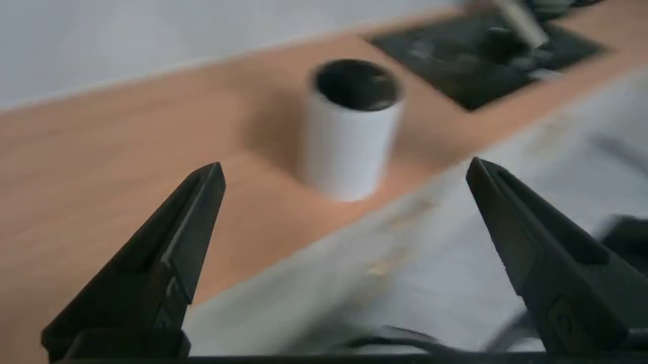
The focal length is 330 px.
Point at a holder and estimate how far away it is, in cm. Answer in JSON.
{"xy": [344, 191], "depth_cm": 56.3}
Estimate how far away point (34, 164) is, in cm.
58.7
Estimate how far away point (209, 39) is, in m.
0.84
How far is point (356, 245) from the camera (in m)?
0.73
